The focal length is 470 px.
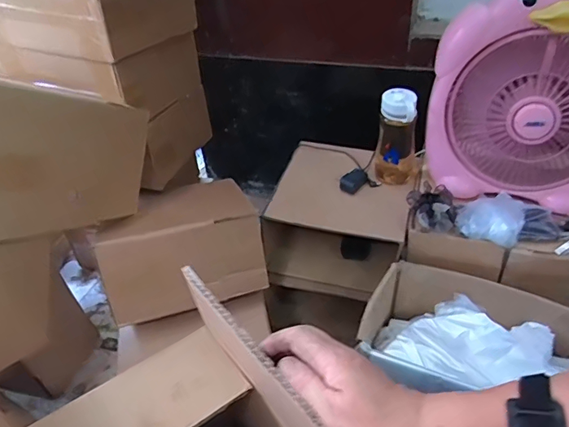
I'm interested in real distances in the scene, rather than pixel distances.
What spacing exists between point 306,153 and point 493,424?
2.277 ft

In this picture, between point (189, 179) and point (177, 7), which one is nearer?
point (177, 7)

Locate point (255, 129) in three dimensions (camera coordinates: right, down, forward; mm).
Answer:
(-66, -200, 1141)

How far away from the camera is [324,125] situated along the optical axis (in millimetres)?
1084

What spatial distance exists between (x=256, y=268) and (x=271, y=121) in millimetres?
430

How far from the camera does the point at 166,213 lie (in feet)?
2.757

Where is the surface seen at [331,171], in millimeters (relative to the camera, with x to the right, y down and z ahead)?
(92, -80, 897)

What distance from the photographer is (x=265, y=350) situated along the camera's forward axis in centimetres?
37.4

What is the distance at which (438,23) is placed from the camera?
940 millimetres

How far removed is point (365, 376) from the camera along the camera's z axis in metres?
0.332

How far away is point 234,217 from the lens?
78.3cm

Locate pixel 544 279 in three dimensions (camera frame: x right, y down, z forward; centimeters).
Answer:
(42.1, 10.7, 71.7)

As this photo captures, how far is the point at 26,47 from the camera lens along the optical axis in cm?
84.4

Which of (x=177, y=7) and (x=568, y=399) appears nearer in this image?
(x=568, y=399)

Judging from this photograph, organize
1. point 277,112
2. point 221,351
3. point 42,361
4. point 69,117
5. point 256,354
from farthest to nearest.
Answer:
point 277,112 → point 42,361 → point 69,117 → point 221,351 → point 256,354

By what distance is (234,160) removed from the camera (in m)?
1.223

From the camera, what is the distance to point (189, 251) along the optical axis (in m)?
0.771

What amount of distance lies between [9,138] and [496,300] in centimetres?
71.6

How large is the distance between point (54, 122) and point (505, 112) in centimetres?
64.7

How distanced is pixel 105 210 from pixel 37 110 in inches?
7.51

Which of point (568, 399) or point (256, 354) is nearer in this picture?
point (568, 399)

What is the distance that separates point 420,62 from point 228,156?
52.9 centimetres

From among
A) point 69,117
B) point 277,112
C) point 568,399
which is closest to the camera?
point 568,399
